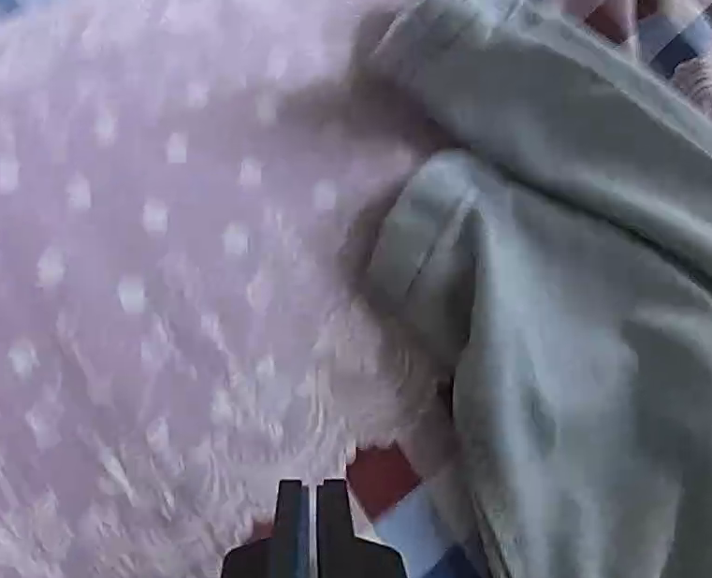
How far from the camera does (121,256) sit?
0.185 metres

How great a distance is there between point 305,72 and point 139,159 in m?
0.088

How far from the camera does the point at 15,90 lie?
7.69 inches

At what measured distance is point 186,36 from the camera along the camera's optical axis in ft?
0.777

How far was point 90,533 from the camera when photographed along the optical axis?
14.5 centimetres

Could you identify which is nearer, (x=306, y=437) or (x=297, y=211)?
(x=306, y=437)

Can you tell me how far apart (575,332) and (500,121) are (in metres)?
0.093

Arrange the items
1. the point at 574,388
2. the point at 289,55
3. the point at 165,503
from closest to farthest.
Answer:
the point at 165,503, the point at 574,388, the point at 289,55

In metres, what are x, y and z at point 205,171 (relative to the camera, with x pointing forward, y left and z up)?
(0.210, 0.056, 0.045)

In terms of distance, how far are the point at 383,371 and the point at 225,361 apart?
5.5cm

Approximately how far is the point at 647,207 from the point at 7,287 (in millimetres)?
251

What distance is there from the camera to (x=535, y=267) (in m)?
0.223

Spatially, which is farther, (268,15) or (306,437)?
(268,15)

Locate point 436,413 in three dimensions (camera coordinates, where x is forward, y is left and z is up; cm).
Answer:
(20.0, -2.9, -4.4)

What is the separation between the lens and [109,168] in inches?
7.76

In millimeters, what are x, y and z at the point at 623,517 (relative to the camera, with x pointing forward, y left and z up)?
(182, -99, -80)

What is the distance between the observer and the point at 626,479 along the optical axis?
0.626 feet

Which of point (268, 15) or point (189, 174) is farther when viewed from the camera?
point (268, 15)

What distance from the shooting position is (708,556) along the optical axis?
16.6 cm

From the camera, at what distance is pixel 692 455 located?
18.4 cm

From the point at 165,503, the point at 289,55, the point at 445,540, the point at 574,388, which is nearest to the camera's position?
the point at 165,503

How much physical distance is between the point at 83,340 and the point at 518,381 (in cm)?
14.5

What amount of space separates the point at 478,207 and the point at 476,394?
0.215ft
